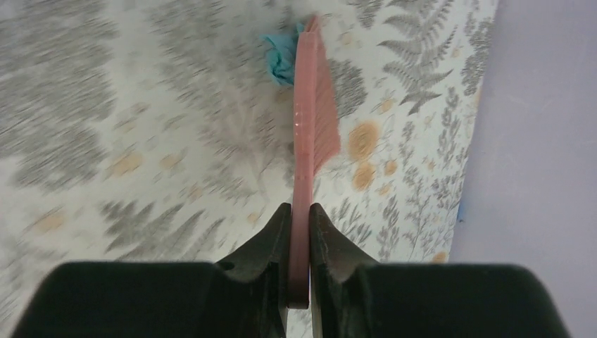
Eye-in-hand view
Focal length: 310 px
In this photo, of the teal scrap near x=279, y=57 and the pink brush near x=307, y=127, the more distant one is the teal scrap.
Looking through the camera, pixel x=504, y=65 is about 33.7 cm away.
The pink brush near x=307, y=127 lies at a distance from the teal scrap near x=279, y=57 of about 9.1 cm.
The camera depth at pixel x=453, y=192 is 42.0 cm.
The camera's distance to pixel x=512, y=19 is greater than its distance to pixel x=158, y=43 by 13.1 cm.
Out of pixel x=476, y=210 and pixel x=40, y=16, the one further from the camera is pixel x=476, y=210.
The distance between the camera and pixel x=488, y=194 comes out to 40.5 cm.
